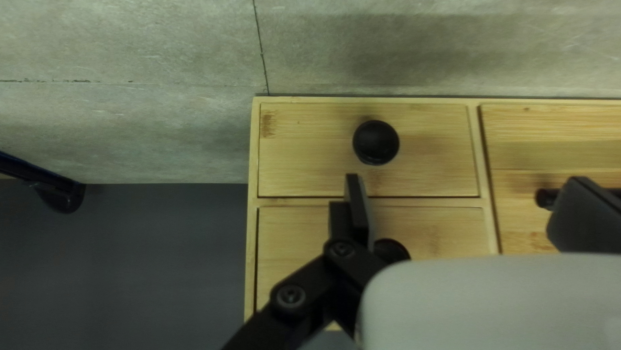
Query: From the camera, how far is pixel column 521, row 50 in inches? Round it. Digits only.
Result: 8
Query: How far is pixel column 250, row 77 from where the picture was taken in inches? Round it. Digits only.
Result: 9
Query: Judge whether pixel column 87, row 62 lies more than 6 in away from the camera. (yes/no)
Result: Yes
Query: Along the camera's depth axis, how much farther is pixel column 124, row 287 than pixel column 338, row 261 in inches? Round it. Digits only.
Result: 17
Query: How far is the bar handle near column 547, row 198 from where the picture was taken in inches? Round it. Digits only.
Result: 9
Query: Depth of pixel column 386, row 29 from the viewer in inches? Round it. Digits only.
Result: 7
